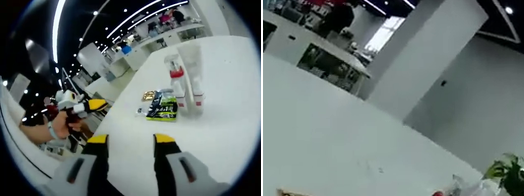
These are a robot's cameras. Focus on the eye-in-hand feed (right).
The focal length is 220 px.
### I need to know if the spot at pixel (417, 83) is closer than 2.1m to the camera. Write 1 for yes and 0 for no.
0

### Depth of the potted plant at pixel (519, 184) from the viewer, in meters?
about 0.88m

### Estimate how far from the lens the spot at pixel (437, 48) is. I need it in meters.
about 2.76m

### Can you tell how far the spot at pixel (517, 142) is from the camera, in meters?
about 2.32m

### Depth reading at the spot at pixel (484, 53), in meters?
about 3.38m

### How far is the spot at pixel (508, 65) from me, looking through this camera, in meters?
about 2.95m

